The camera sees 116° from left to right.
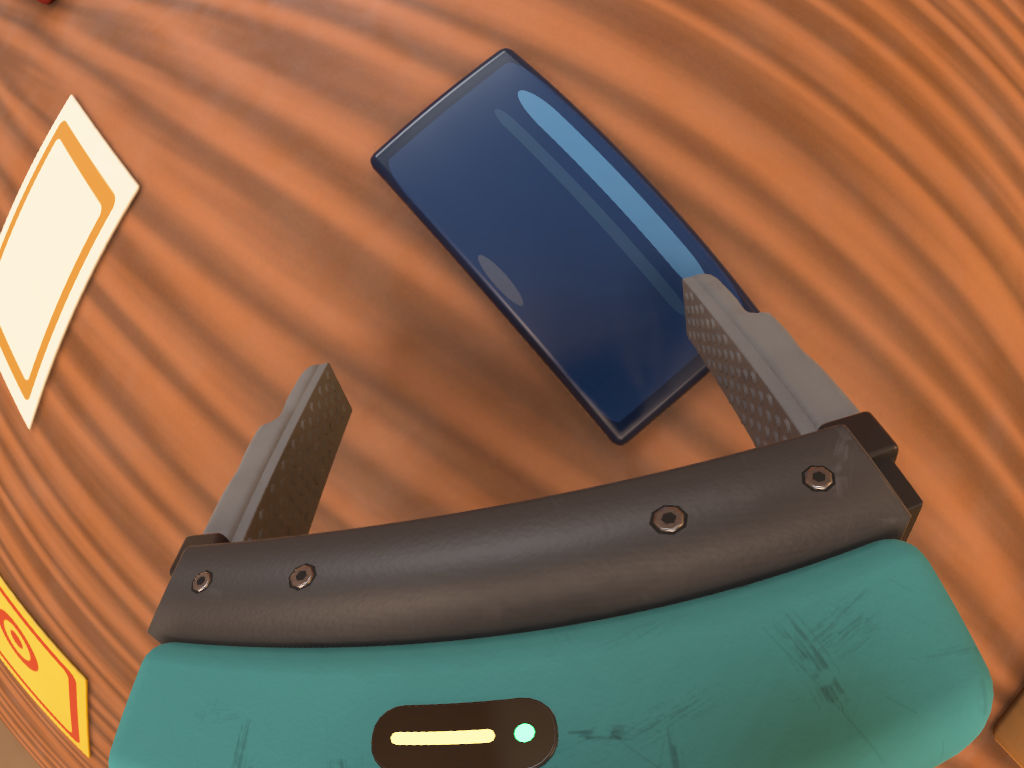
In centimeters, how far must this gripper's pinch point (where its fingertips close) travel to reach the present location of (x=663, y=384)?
5.9

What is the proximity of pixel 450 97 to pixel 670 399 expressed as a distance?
140 mm

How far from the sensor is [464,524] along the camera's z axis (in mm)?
66

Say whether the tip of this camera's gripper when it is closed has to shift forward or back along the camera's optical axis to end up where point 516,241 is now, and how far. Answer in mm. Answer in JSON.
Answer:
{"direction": "forward", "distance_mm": 21}

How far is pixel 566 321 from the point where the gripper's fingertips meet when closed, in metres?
0.032

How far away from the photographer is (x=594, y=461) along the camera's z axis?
7.30 inches

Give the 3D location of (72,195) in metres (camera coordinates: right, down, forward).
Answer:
(-0.258, -0.111, 0.202)

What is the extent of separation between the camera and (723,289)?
0.420ft

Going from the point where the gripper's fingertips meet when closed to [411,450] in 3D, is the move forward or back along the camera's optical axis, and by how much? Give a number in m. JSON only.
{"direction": "forward", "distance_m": 0.040}

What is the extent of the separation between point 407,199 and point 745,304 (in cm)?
13.0

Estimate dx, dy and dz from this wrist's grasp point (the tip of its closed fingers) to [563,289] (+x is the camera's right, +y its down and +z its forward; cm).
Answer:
(2.0, -2.2, 2.1)

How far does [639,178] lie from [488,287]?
0.222 ft

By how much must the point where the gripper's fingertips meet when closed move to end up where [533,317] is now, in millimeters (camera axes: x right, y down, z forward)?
(9, -12, 22)

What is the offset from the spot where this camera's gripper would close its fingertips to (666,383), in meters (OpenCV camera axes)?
(0.056, 0.011, 0.019)

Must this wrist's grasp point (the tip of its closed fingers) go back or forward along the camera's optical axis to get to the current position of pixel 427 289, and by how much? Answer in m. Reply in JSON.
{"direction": "forward", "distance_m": 0.035}

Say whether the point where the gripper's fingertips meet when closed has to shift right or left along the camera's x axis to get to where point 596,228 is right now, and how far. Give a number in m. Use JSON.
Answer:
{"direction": "right", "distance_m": 0.031}

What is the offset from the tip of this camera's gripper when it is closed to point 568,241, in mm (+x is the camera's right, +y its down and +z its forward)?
(22, -39, 19)

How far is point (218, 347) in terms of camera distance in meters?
0.199

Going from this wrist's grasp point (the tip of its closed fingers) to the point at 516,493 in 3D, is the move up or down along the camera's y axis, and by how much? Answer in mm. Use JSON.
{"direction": "down", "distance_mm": 53}

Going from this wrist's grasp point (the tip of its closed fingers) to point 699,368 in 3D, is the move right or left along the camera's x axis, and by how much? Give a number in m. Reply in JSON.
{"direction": "right", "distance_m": 0.068}
